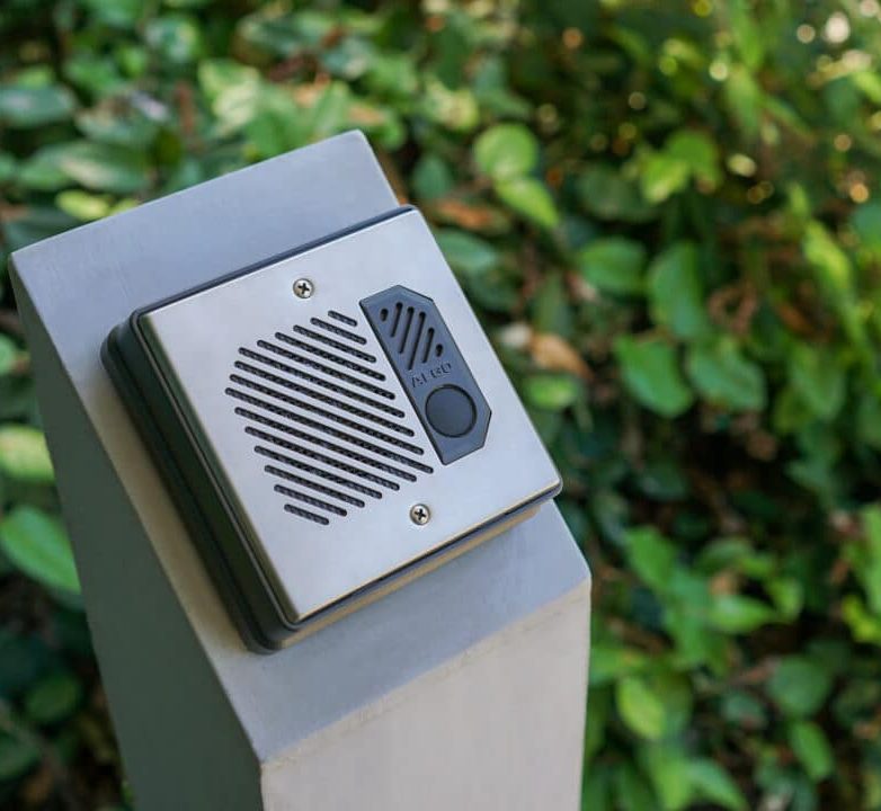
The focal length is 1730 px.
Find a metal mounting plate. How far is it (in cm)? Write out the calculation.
Pixel: (338, 417)
Edges: (223, 282), (443, 545)
Apparent size = √((443 - 223)² + (545 - 282)²) = 343 px
Real size ≈ 11.7 cm
Depth = focal length × real size / apparent size = 1730 × 11.7 / 343 = 59.0 cm
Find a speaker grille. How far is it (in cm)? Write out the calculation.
Pixel: (316, 425)
Edges: (275, 332), (370, 501)
Apparent size = √((370 - 275)² + (501 - 332)²) = 194 px
Real size ≈ 6.6 cm
Depth = focal length × real size / apparent size = 1730 × 6.6 / 194 = 58.9 cm
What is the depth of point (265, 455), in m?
0.578
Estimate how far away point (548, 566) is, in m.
0.642
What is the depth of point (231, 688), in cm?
57.7
